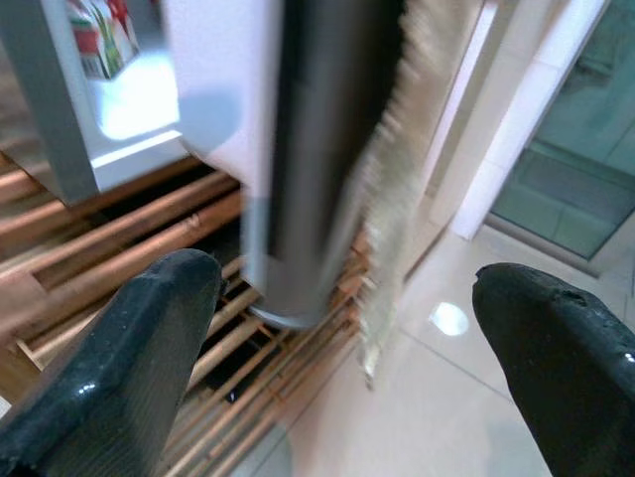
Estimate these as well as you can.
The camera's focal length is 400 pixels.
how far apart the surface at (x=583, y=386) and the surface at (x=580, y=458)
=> 0.5 in.
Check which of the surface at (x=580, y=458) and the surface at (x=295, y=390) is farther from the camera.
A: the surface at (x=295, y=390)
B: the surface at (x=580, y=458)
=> A
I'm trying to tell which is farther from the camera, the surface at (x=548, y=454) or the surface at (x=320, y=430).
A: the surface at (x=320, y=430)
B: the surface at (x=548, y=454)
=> A
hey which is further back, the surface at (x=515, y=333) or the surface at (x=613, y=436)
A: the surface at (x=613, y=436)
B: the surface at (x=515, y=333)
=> B
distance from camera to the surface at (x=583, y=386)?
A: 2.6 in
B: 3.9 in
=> A
